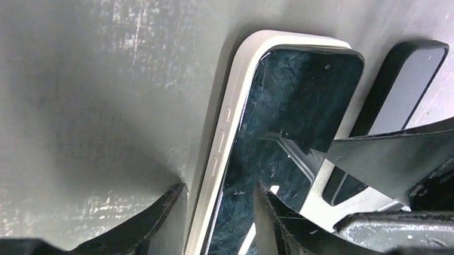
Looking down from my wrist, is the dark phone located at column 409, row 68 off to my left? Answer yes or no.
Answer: no
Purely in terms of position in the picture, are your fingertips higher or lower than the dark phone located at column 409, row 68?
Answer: lower
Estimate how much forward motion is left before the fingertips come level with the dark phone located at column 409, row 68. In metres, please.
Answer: 0.097
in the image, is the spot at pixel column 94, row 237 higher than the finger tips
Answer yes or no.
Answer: no
